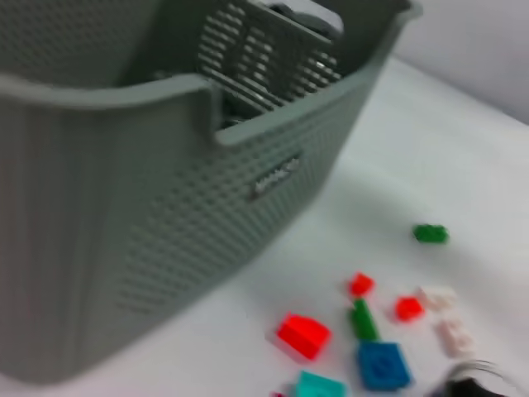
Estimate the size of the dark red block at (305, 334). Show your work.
Actual size ≈ 3.1 cm
Opposite edges: (285, 319), (322, 347)
Size in pixels = √((322 - 285)² + (347 - 319)²) = 46 px
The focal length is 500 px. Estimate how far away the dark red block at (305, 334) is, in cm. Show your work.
Depth = focal length · actual size / size in pixels = 500 · 3.1 / 46 = 33.7 cm
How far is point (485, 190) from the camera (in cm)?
60.2
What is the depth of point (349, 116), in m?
0.400
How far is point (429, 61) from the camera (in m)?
0.878
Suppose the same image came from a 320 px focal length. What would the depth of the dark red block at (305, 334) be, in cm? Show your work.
Depth = focal length · actual size / size in pixels = 320 · 3.1 / 46 = 21.6 cm
